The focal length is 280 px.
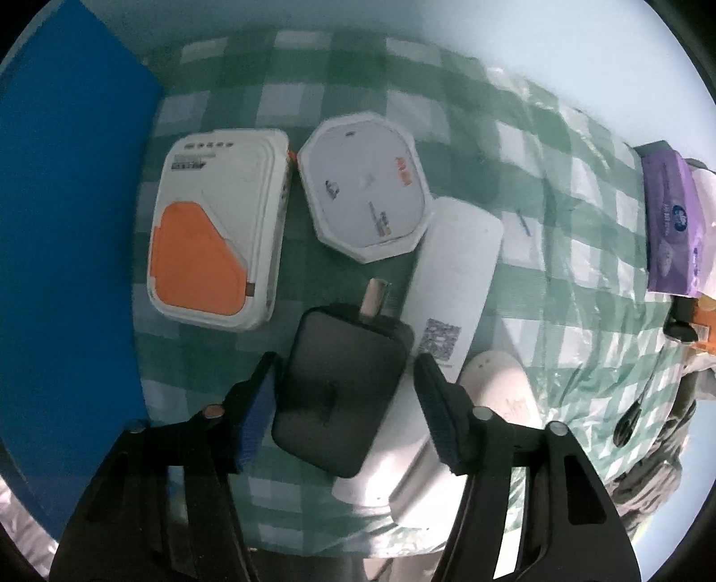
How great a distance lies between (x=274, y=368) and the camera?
0.339ft

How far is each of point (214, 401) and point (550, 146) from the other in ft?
0.864

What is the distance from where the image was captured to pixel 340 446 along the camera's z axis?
9.2 centimetres

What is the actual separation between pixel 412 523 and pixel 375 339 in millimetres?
130

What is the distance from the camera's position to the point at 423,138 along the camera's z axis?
12.7 cm

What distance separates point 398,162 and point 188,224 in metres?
0.093

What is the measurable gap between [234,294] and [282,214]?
4.0 cm

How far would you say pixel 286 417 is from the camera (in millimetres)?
97

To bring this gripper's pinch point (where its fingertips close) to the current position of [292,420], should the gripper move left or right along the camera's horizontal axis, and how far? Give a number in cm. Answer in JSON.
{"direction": "left", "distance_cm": 2.2}

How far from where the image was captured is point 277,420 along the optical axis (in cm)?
9.9

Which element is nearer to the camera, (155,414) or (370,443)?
(370,443)

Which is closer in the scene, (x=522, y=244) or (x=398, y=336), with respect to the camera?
(x=398, y=336)

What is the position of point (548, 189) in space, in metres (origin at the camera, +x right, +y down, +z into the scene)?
(0.125, -0.063, 0.131)

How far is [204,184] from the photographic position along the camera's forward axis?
9.9 cm

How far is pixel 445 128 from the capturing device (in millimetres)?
126

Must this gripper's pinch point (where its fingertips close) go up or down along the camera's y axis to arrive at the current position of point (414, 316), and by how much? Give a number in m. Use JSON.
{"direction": "up", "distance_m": 0.024}

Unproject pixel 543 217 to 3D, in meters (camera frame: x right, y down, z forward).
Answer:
(0.118, -0.044, 0.133)

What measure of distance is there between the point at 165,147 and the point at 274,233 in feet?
0.323

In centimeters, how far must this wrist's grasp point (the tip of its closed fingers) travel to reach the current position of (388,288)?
4.2

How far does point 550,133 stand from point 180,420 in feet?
1.006

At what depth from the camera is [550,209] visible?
133mm

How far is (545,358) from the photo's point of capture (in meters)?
0.142

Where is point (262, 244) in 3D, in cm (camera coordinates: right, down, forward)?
(-3.3, -1.8, 10.5)

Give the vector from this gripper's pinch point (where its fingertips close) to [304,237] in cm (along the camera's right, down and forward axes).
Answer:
(-2.2, -6.2, 0.0)

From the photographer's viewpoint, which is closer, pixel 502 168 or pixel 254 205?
pixel 254 205
